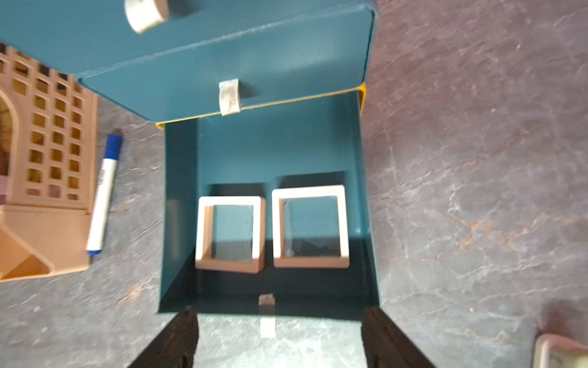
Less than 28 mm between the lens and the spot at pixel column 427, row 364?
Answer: Nope
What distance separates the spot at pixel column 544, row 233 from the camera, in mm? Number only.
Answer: 223
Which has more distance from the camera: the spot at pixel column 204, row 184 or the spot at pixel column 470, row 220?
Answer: spot at pixel column 204, row 184
